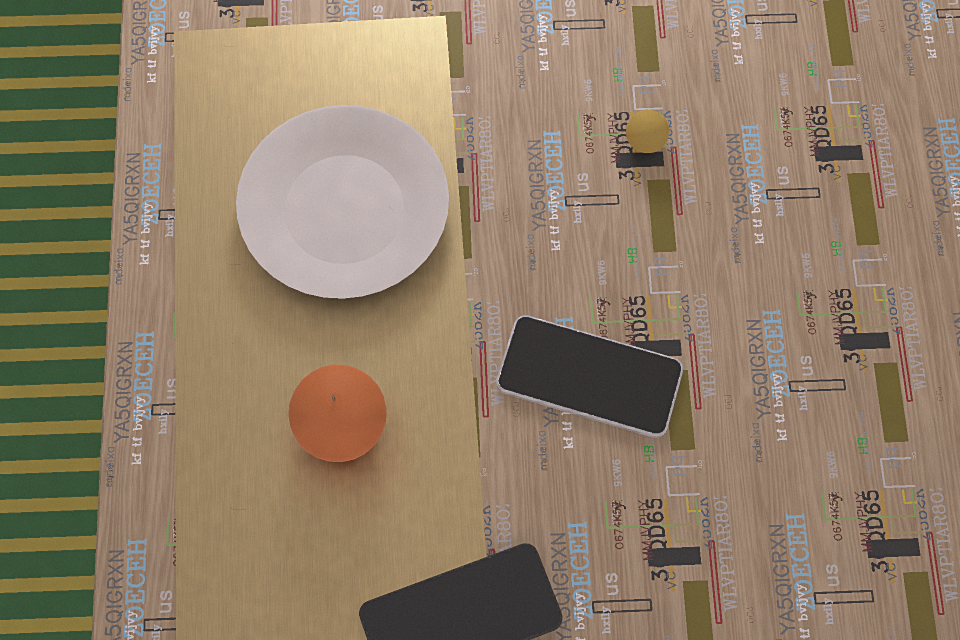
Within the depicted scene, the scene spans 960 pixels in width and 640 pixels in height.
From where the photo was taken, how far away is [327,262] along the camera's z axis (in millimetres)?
1351

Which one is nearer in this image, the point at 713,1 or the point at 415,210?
the point at 415,210

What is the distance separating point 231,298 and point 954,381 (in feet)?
2.113

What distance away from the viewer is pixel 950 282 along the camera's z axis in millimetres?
1357

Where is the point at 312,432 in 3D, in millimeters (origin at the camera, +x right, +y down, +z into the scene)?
(-137, 92, 1233)

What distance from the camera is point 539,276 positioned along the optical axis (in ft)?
4.444

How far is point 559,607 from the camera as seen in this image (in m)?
1.243

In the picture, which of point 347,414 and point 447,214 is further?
point 447,214

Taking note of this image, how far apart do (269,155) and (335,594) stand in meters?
0.404

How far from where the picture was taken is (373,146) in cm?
138.7

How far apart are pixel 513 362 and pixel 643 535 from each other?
0.187m

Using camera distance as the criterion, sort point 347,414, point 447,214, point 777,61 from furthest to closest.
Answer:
point 777,61 → point 447,214 → point 347,414

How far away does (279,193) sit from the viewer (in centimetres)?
137.1

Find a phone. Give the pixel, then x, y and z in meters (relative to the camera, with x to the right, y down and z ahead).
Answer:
[590, 376], at (0.097, 0.049, 1.313)

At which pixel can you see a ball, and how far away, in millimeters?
[647, 131], 1365 millimeters

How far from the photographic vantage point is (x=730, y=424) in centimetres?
130.8

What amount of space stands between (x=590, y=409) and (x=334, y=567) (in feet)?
0.843

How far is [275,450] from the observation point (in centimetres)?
129.4

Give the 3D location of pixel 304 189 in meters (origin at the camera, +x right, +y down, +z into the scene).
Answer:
(-0.161, -0.119, 1.376)
